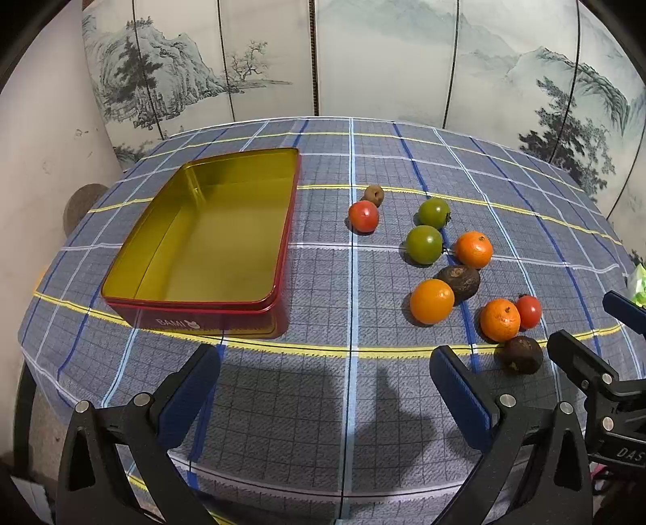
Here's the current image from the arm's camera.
Question: If the gripper is at the image centre, which way, right or left, must it move in the image to get away from the dark wrinkled fruit @ (463,279)?
Options: right | left
Answer: left

Question: Which direction, as seen by the camera, would carry the dark wrinkled fruit @ (463,279) away from the small red tomato @ (362,214) rather than toward it: right or left?
Options: right | left
Answer: right

Question: With a dark bar growing down from the image's top, would the small brownish fruit @ (373,194) stay uncovered longer than the dark wrinkled fruit @ (463,279)?
Options: no | yes
Answer: no

Question: Taking image rows numbered from the bottom, is the row of the small brownish fruit @ (373,194) minus the row of the dark wrinkled fruit @ (463,279) positive or negative?
Options: negative | positive
Answer: positive

